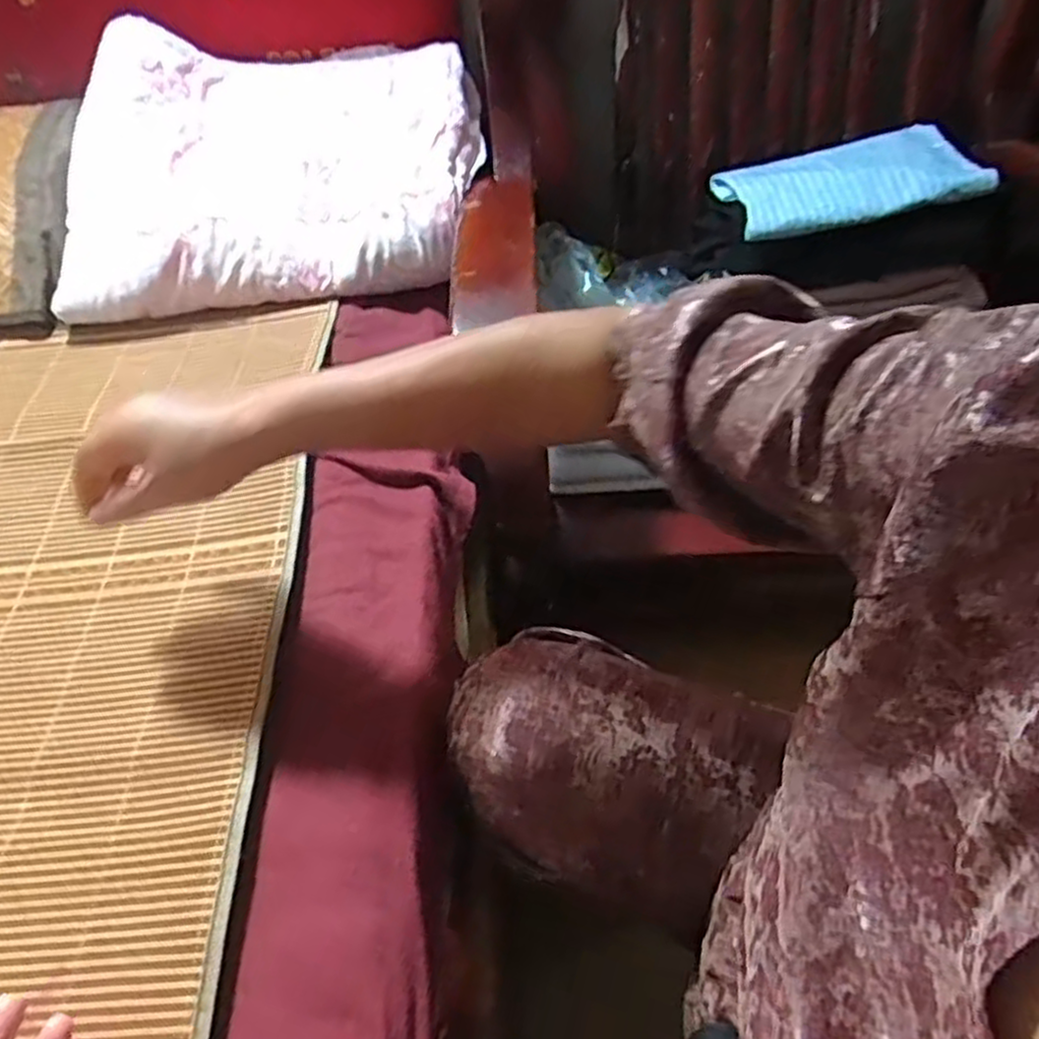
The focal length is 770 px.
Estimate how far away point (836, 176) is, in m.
0.80
